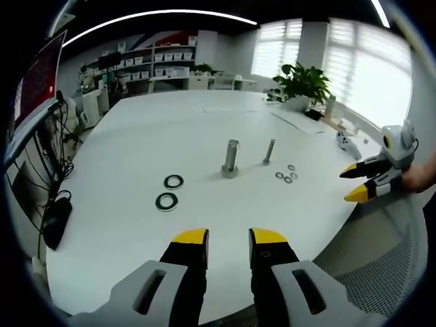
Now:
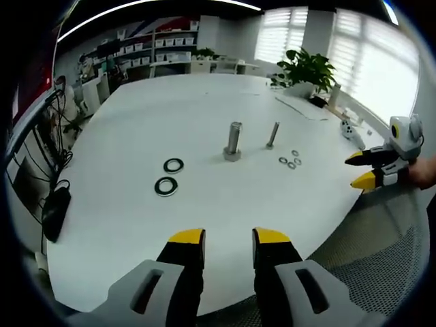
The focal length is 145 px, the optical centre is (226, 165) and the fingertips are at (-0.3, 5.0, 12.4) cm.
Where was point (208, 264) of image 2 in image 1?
[211, 268]
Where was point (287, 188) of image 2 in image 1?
[284, 202]
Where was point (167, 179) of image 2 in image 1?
[168, 195]
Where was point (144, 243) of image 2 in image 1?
[144, 254]
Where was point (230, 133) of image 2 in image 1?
[227, 151]
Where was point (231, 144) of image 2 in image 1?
[229, 161]
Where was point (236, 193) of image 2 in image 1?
[234, 208]
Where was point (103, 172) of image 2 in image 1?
[104, 186]
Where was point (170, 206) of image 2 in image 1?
[171, 220]
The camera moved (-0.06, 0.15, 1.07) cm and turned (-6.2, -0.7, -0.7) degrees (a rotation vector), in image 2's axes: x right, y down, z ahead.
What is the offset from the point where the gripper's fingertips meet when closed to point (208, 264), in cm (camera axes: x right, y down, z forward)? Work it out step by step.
In image 1: (211, 268)
Lens distortion: too large to triangulate
Estimated depth ≈ 13.4 cm
Right of the camera ≈ -2.0 cm
Down from the camera ≈ 11.1 cm
Offset = (right, down, depth) - fingertips = (-2.0, 11.1, 13.4) - (-0.3, 5.0, 12.4) = (-1.7, 6.1, 1.0) cm
Would the fingertips close on that exact spot? no
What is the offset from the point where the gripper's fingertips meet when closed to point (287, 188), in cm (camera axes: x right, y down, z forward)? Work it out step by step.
In image 1: (284, 202)
Lens distortion: small
With the camera's turn undone = (284, 202) rotated by (6.2, 0.7, 0.7) degrees = (284, 187)
Parallax in x = 284 - 287 = -3 px, too small to triangulate
Estimated depth ≈ 22.7 cm
Right of the camera ≈ 10.4 cm
Down from the camera ≈ 3.8 cm
Offset = (right, down, depth) - fingertips = (10.4, 3.8, 22.7) - (-0.3, 5.0, 12.4) = (10.7, -1.2, 10.3) cm
Would the fingertips close on that exact spot? no
